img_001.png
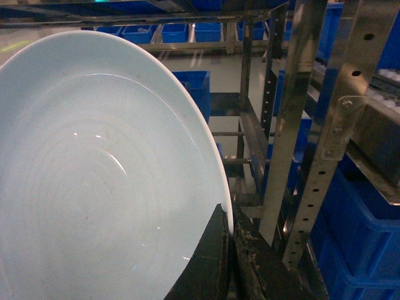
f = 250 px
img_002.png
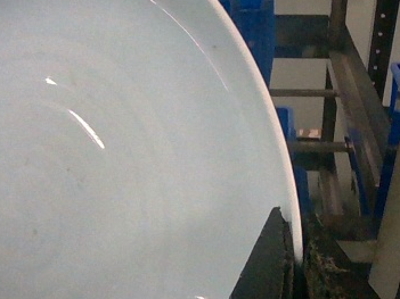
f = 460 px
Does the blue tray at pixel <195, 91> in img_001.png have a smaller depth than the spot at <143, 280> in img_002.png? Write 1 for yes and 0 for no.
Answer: 0
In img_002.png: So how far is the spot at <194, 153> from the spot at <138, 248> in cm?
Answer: 3.1 cm
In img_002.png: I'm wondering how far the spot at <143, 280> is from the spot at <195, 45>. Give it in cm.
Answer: 6.3 cm
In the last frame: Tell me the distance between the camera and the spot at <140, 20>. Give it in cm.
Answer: 11.7 cm
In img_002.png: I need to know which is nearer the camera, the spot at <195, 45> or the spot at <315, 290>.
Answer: the spot at <315, 290>
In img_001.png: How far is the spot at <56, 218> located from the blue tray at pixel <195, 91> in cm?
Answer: 71.7 cm
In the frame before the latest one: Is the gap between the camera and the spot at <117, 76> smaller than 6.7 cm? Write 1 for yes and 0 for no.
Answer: 0
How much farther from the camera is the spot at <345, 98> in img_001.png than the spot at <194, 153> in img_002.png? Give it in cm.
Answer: 26.9 cm
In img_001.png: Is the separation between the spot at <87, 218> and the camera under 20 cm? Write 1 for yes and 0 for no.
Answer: 1
